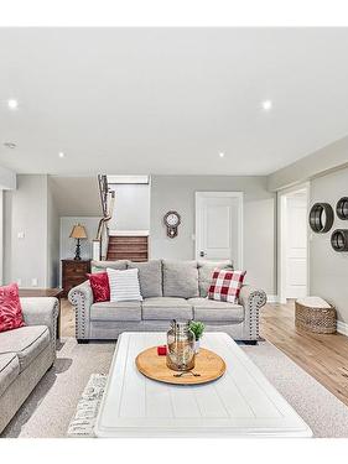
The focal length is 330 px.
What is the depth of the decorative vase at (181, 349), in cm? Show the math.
Opposite edges: (181, 321), (181, 372)
Physical span ≈ 33.1 cm
Span in pixels = 372 - 321 = 51 px
Depth = focal length · physical span / span in pixels = 330 · 33.1 / 51 = 214.2 cm
